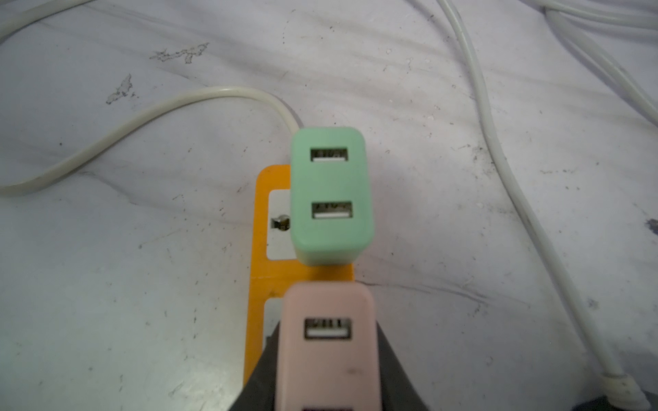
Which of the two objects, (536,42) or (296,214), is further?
(536,42)

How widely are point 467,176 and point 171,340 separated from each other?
204 millimetres

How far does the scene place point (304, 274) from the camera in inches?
4.12

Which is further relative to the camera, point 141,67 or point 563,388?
point 141,67

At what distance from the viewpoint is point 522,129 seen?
0.573 feet

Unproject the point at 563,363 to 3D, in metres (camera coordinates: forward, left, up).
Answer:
(0.124, -0.128, -0.083)

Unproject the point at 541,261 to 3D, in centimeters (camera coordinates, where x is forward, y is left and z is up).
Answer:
(14.2, -13.3, -3.6)

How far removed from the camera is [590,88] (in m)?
0.189

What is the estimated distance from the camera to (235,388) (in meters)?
0.118

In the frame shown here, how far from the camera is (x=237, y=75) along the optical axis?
0.188m

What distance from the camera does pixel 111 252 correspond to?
140 mm

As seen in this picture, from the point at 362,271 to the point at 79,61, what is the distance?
27.4cm

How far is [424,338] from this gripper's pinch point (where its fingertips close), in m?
0.068

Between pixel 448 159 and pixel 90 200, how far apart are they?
242mm

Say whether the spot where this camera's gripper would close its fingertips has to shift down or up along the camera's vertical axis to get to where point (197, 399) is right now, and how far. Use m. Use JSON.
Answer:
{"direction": "down", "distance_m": 0.044}

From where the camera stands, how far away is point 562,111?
0.181 m

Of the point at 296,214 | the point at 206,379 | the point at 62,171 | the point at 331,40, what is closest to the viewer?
the point at 296,214

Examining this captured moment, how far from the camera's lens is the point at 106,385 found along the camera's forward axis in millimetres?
117

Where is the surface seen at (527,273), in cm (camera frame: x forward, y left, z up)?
(14.0, -12.3, -4.3)

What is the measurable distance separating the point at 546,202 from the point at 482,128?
0.062 metres

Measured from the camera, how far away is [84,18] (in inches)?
8.23

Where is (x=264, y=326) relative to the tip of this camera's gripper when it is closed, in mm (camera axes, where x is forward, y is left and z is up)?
(5, 25, -1)

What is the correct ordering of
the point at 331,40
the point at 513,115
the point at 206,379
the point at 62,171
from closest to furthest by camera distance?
the point at 206,379
the point at 62,171
the point at 513,115
the point at 331,40

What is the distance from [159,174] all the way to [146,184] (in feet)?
0.034

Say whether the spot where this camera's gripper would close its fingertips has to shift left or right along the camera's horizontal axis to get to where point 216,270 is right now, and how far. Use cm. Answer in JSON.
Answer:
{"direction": "left", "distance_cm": 6.3}

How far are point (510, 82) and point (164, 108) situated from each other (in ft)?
0.903

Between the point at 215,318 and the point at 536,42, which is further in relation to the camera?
the point at 536,42
